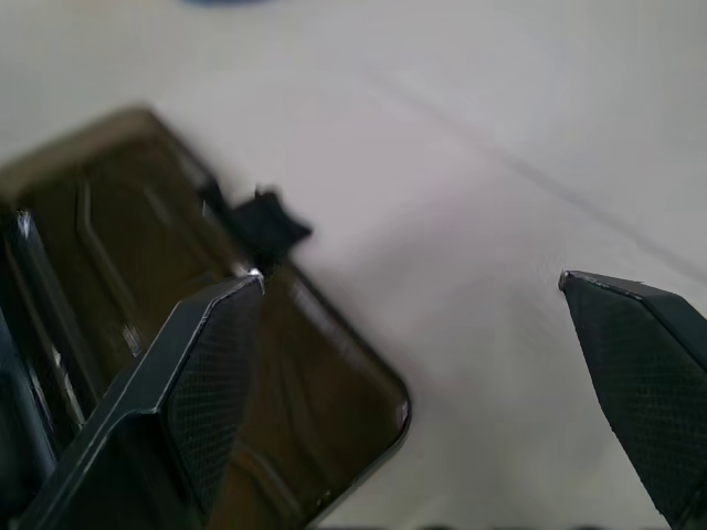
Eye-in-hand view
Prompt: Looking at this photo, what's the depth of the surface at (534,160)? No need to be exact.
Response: approximately 20 centimetres

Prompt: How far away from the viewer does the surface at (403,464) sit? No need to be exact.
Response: approximately 12 centimetres

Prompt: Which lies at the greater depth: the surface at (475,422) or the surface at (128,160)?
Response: the surface at (128,160)

